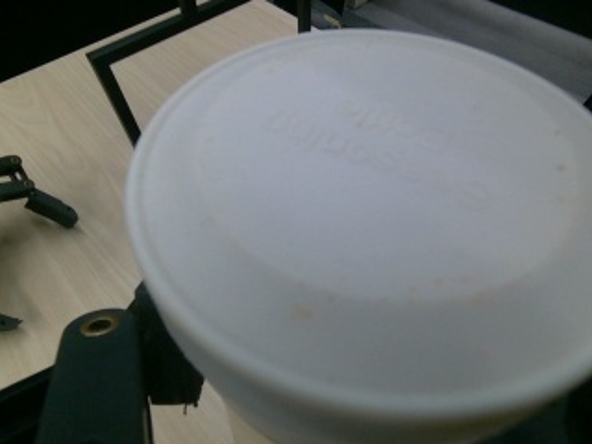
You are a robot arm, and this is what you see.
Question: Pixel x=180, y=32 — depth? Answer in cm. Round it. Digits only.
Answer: 30

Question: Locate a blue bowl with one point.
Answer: Can't see any blue bowl

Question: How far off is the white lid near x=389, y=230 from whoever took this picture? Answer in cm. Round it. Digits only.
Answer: 7

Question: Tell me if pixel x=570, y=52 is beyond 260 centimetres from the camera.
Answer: No

